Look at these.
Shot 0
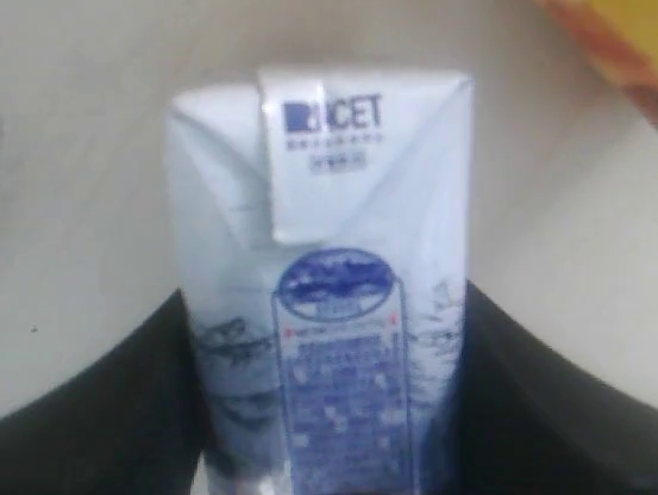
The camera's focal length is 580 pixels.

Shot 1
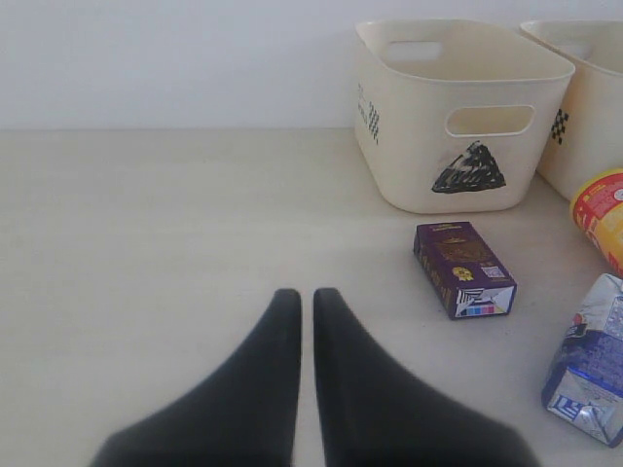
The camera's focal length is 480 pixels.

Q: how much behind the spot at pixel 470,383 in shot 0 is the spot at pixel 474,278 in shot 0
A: 0.050m
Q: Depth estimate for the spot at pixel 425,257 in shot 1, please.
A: 0.410m
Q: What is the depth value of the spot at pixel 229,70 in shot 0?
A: 0.118m
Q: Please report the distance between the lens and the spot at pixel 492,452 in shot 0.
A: 0.065m
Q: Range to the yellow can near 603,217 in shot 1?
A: 0.426m
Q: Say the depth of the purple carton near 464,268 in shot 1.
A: 0.373m
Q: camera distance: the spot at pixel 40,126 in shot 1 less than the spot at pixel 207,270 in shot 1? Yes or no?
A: no
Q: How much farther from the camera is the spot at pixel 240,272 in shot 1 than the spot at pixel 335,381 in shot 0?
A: 0.331m
